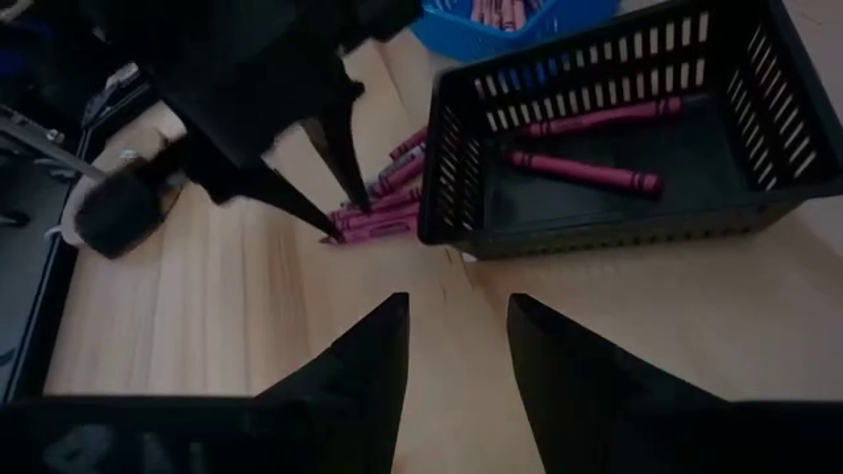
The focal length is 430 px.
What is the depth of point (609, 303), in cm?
19.9
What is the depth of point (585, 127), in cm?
24.5
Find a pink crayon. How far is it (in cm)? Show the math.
Location: (625, 179)
Edge pixels: (509, 160), (662, 186)
Span in pixels = √((662 − 509)² + (186 − 160)²) = 155 px
Physical span ≈ 8.4 cm
Distance = focal length × physical span ÷ span in pixels = 430 × 8.4 ÷ 155 = 23.3 cm
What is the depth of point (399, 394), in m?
0.088
